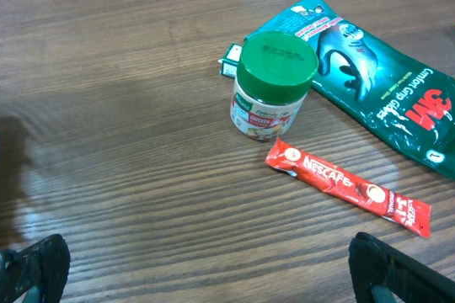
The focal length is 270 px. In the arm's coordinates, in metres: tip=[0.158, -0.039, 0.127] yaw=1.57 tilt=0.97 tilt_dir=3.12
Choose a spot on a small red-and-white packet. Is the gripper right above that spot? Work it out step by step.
Small red-and-white packet: pixel (405, 210)
Going straight down, the gripper lands at: (205, 280)
Error right in the image ≈ 0.179 m
Error up in the image ≈ 0.056 m
Image right, in the arm's axes = (cos(yaw), sin(yaw)) = (cos(1.57), sin(1.57)) = (0.001, 1.000)
Image up, in the arm's axes = (-sin(yaw), cos(yaw)) = (-1.000, 0.001)
Move = error right * image right + error up * image up = 0.179 * (0.001, 1.000) + 0.056 * (-1.000, 0.001) = (-0.056, 0.179) m
New position = tip + move = (0.158, -0.039) + (-0.056, 0.179) = (0.102, 0.140) m
Length of the move = sqrt((-0.056)^2 + 0.179^2) = 0.188 m
Lined up (within 0.02 m)? 0.188 >= 0.02, so no
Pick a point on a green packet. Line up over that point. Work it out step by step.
Green packet: pixel (407, 101)
Going straight down, the gripper lands at: (205, 280)
Error right in the image ≈ 0.220 m
Error up in the image ≈ 0.178 m
Image right, in the arm's axes = (cos(yaw), sin(yaw)) = (cos(1.57), sin(1.57)) = (0.001, 1.000)
Image up, in the arm's axes = (-sin(yaw), cos(yaw)) = (-1.000, 0.001)
Move = error right * image right + error up * image up = 0.220 * (0.001, 1.000) + 0.178 * (-1.000, 0.001) = (-0.178, 0.220) m
New position = tip + move = (0.158, -0.039) + (-0.178, 0.220) = (-0.020, 0.181) m
Length of the move = sqrt((-0.178)^2 + 0.220^2) = 0.283 m
Lined up already (within 0.02 m)? 0.283 >= 0.02, so no
